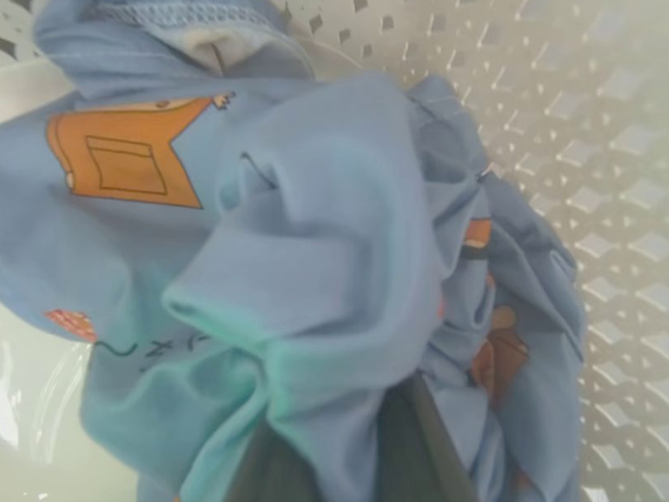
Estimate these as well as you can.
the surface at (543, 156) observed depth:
20.8 centimetres.
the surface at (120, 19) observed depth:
12.6 centimetres.
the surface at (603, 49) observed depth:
21.3 centimetres.
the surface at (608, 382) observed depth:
21.7 centimetres.
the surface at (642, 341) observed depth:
22.2 centimetres.
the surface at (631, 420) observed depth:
21.9 centimetres.
